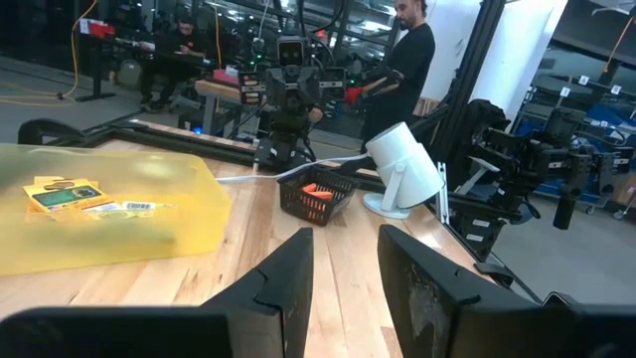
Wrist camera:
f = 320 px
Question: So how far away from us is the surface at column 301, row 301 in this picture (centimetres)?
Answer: I'd estimate 7.3 centimetres.

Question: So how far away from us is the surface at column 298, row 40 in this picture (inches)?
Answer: Close to 21.6 inches.

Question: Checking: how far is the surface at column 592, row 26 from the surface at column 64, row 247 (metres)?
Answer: Looks like 5.954 metres.

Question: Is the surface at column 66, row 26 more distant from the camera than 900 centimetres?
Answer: no

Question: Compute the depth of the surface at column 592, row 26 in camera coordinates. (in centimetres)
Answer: 426.5 centimetres, roughly.

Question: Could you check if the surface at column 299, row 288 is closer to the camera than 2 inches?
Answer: no

